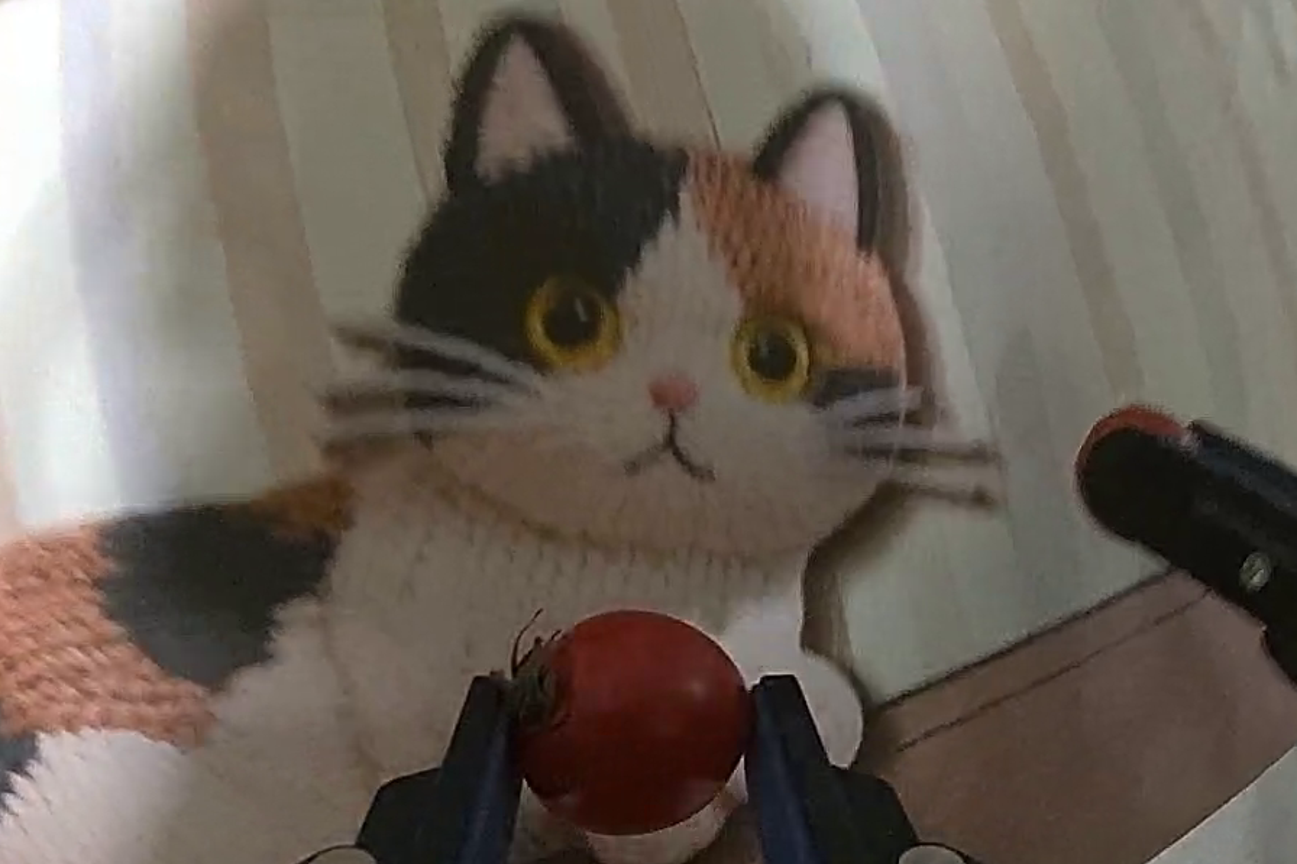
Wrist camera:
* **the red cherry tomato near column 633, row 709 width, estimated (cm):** 2.9
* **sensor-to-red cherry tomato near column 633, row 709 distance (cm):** 10.2
